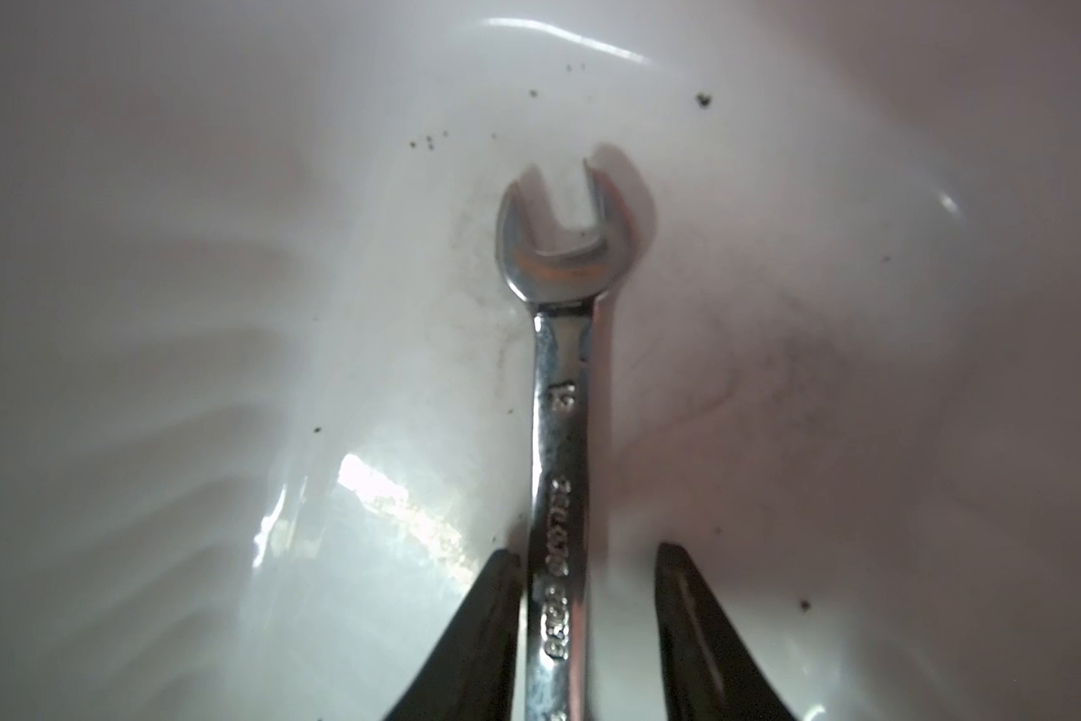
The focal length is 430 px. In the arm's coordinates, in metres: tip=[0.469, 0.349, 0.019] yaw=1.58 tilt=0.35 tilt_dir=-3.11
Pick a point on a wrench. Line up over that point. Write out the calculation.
Wrench: pixel (564, 379)
Going straight down, the gripper lands at: (585, 578)
Gap right in the picture ≈ -0.004 m
Gap up in the picture ≈ 0.043 m
Picture right, in the arm's axes = (cos(yaw), sin(yaw)) = (cos(1.58), sin(1.58)) = (-0.009, 1.000)
Picture up, in the arm's axes = (-sin(yaw), cos(yaw)) = (-1.000, -0.009)
Move = gap right × picture right + gap up × picture up = -0.004 × (-0.009, 1.000) + 0.043 × (-1.000, -0.009) = (-0.043, -0.004) m
Target = tip + move = (0.469, 0.349) + (-0.043, -0.004) = (0.426, 0.345) m
Length of the move = √((-0.043)² + (-0.004)²) = 0.043 m
Lined up before the move (within 0.02 m)? 0.043 ≥ 0.02, so no
